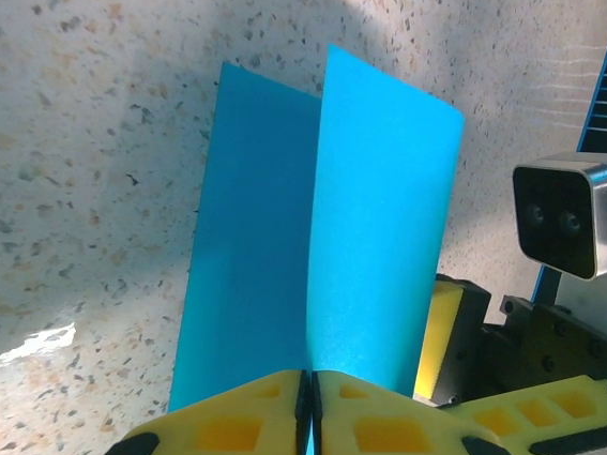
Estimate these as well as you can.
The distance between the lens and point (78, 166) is 8.9 cm.
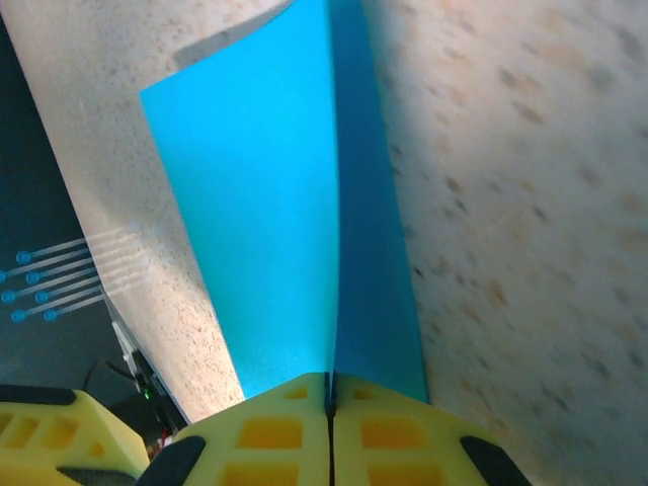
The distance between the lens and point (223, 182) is 12.9 cm.
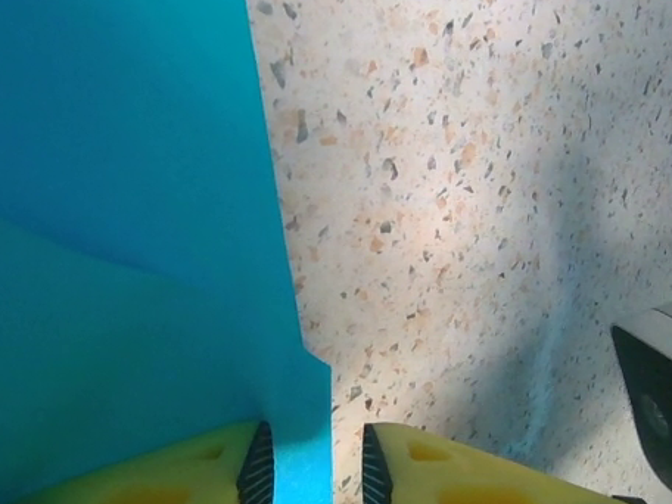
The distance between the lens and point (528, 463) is 18.0 cm.
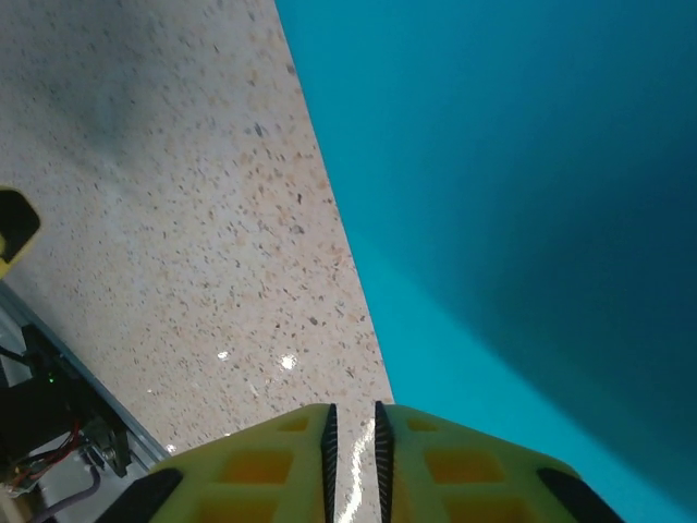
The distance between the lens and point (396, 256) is 13.4 cm.
